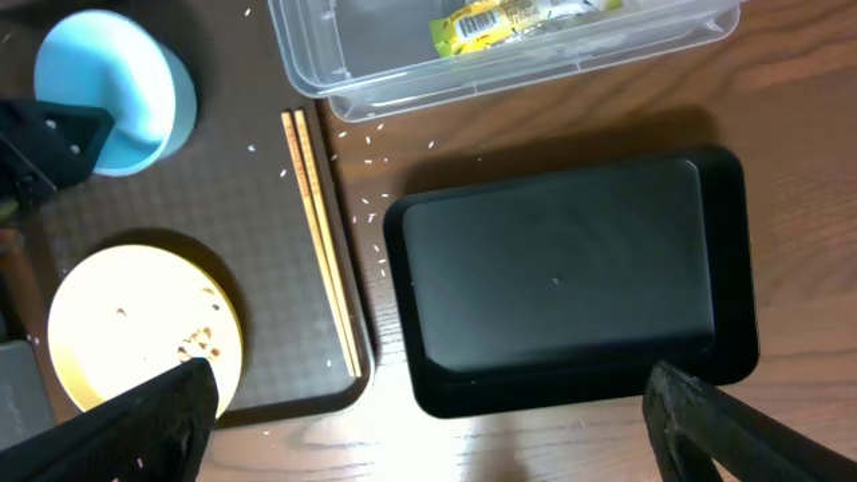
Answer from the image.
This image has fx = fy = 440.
For the fingers to line up with the light blue bowl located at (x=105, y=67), the hand should shift 27.5 centimetres to the left.
In the wrist view, the vertical jog that puts the tool tip in line with the light blue bowl is 5.2 centimetres up.
The remaining forward travel before the fingers are even with the black tray located at (x=572, y=276) is 25.1 centimetres.
Looking through the camera, the light blue bowl is about 36.7 centimetres away.
